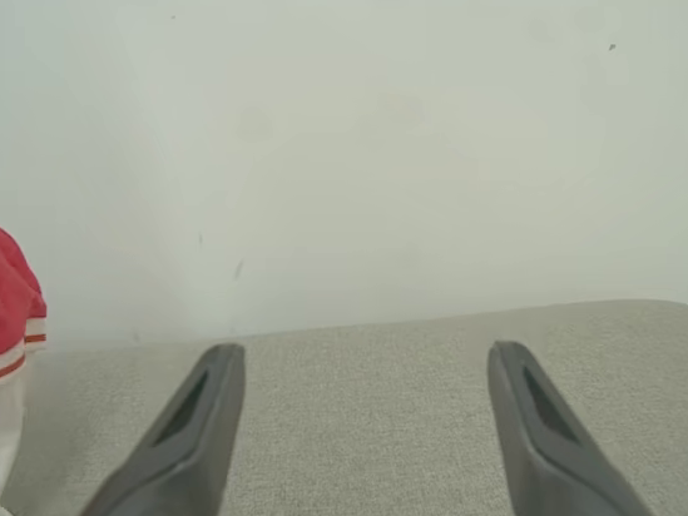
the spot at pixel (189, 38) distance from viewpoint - 56.3 cm.
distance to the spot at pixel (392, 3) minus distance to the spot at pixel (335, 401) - 16.4 cm.
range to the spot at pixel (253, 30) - 56.3 cm.
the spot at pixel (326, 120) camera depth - 59.5 cm.
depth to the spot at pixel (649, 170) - 63.0 cm.
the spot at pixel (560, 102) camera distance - 59.9 cm.
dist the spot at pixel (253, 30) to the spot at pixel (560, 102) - 29.7 cm.
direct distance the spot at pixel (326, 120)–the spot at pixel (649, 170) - 33.9 cm.
